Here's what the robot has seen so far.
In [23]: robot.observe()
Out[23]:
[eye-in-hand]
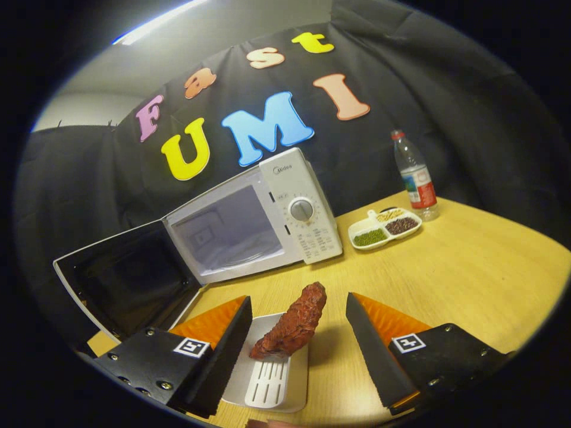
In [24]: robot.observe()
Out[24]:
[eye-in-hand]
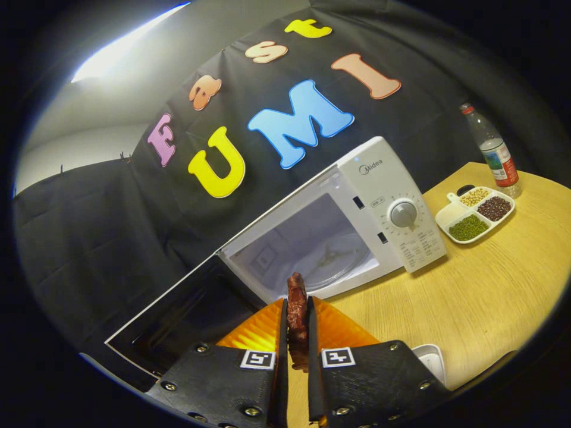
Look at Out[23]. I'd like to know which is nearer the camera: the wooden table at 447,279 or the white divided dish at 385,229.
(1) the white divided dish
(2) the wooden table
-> 2
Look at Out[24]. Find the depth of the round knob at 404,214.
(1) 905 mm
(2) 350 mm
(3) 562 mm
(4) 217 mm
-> 4
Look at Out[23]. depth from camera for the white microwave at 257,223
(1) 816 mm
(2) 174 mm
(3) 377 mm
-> 3
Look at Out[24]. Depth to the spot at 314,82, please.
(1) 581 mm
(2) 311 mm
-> 1
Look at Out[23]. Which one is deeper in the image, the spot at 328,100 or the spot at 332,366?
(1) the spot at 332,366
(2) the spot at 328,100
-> 2
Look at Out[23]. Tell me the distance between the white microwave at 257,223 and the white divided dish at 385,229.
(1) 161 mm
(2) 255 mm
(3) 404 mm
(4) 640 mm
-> 2
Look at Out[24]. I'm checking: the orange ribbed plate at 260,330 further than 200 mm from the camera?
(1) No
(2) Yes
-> 1
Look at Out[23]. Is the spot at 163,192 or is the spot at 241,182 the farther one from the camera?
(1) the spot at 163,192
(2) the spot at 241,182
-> 1
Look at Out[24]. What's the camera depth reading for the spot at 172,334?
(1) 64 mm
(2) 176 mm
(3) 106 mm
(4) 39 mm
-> 2
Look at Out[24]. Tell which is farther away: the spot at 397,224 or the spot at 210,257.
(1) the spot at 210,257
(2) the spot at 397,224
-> 1
